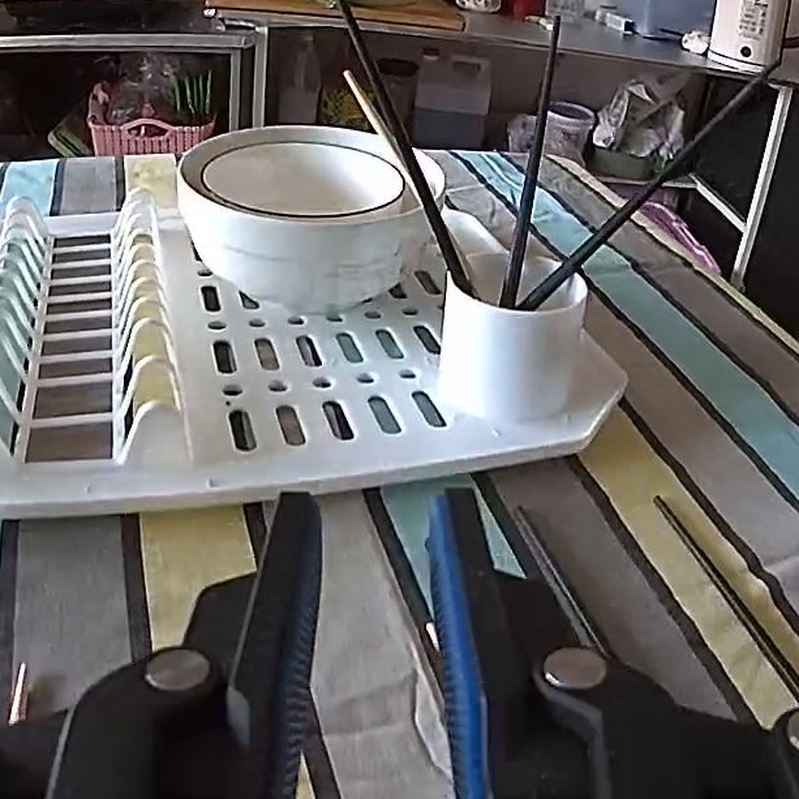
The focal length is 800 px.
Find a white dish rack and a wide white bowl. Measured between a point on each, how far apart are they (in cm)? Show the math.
White dish rack: at (44, 366), depth ≈ 39.2 cm
Wide white bowl: at (284, 219), depth ≈ 39.9 cm
Gap across the image ≈ 14.6 cm
Depth gap = 39.9 − 39.2 = 0.7 cm
Total distance = √(gap across the image² + depth gap²) = √(14.6² + 0.7²) = 14.6 cm
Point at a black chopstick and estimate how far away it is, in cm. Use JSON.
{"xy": [515, 266], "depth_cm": 39.8}
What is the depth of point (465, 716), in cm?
7.4
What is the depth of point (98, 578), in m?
0.284
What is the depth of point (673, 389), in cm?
43.8
